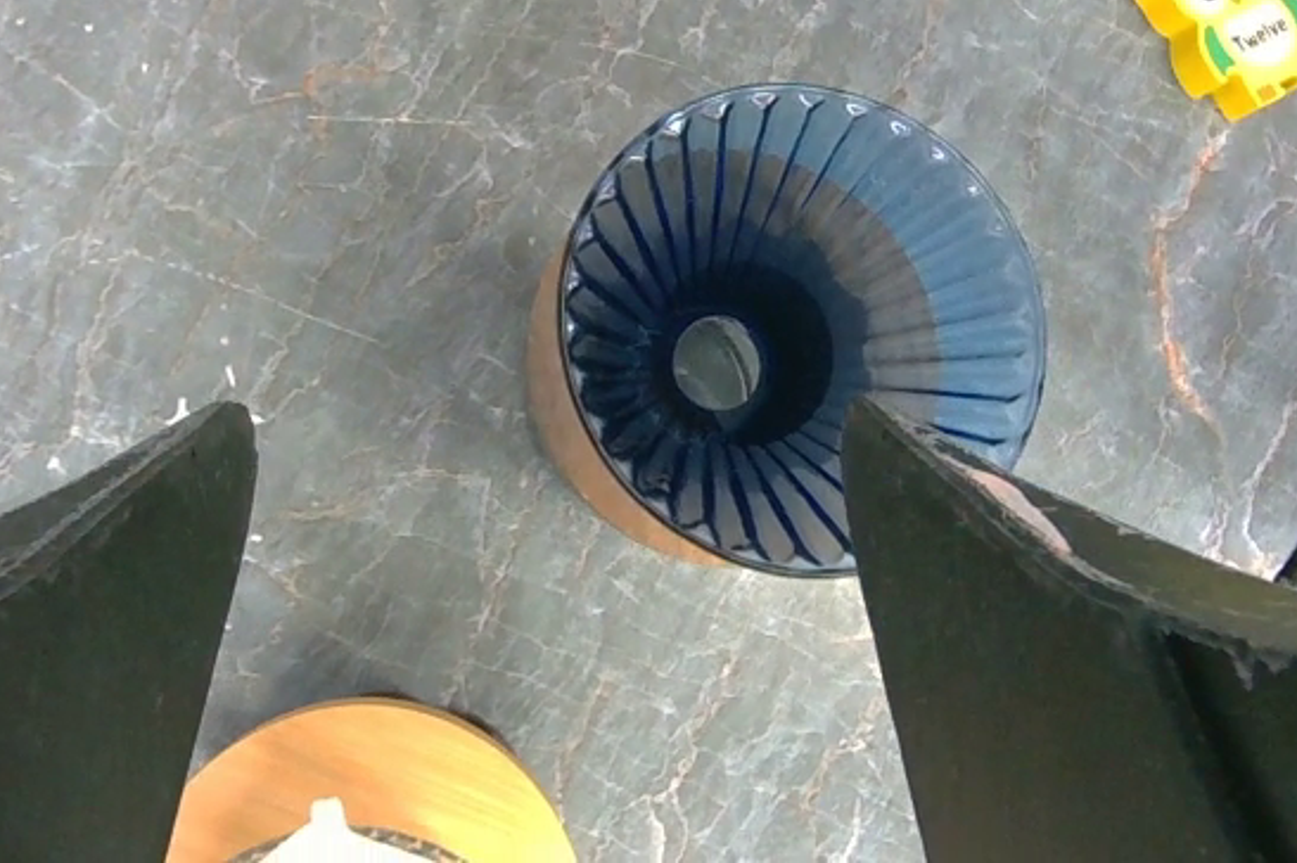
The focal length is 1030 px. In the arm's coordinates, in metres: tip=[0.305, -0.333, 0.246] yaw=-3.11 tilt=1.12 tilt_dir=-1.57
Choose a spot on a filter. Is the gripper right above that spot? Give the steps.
Filter: pixel (795, 276)
Spot straight below the gripper: (513, 495)
Offset right in the image ~ 0.064 m
Offset up in the image ~ 0.045 m
Image right, in the arm's axes = (cos(yaw), sin(yaw)) = (cos(-3.11), sin(-3.11)) = (-1.000, -0.032)
Image up, in the arm's axes = (-sin(yaw), cos(yaw)) = (0.032, -1.000)
Move = offset right * image right + offset up * image up = 0.064 * (-1.000, -0.032) + 0.045 * (0.032, -1.000) = (-0.063, -0.047) m
Target = tip + move = (0.305, -0.333) + (-0.063, -0.047) = (0.242, -0.380) m
Length of the move = sqrt((-0.063)**2 + (-0.047)**2) = 0.079 m
Lined up (within 0.02 m)? 0.079 >= 0.02, so no
